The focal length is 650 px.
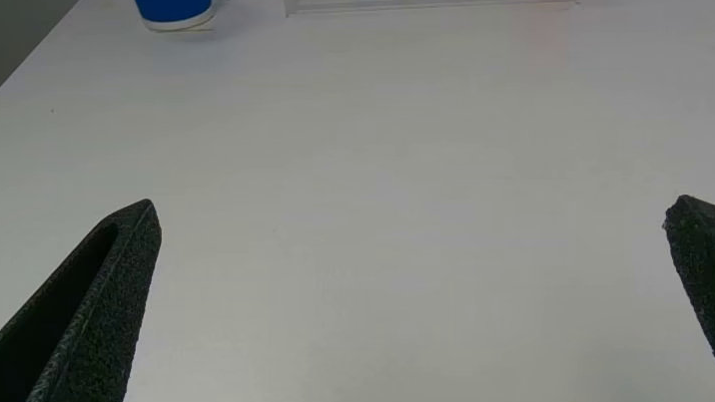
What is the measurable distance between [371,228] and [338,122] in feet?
0.35

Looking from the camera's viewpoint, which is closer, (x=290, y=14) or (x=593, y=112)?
(x=593, y=112)

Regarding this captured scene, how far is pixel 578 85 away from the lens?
424 millimetres

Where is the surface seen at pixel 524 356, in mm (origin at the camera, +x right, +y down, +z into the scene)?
(68, 64, 258)

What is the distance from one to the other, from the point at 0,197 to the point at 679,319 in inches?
14.22

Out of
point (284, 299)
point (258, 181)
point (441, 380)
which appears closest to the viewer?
point (441, 380)

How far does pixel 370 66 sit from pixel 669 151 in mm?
207

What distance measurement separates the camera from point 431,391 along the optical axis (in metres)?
0.25

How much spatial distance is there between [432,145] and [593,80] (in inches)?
5.11

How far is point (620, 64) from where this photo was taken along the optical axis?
17.38 inches

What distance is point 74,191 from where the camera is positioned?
1.218 feet

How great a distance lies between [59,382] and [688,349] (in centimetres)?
24.7

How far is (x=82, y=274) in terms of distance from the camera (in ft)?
0.32

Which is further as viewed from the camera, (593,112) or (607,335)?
(593,112)

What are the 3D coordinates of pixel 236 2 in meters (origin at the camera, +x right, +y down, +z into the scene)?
(-0.105, -0.173, 0.574)

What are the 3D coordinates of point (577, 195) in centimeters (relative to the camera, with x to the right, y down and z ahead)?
(11.5, -0.3, 33.5)

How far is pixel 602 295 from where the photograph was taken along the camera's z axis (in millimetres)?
280

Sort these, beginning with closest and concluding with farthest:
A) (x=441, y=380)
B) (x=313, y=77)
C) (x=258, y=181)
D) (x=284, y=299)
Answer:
1. (x=441, y=380)
2. (x=284, y=299)
3. (x=258, y=181)
4. (x=313, y=77)

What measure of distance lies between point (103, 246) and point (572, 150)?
31.1cm

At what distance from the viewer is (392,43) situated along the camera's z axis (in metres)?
0.49

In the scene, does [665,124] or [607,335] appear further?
[665,124]

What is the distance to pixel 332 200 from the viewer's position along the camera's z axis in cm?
34.7

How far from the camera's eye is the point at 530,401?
9.49 inches
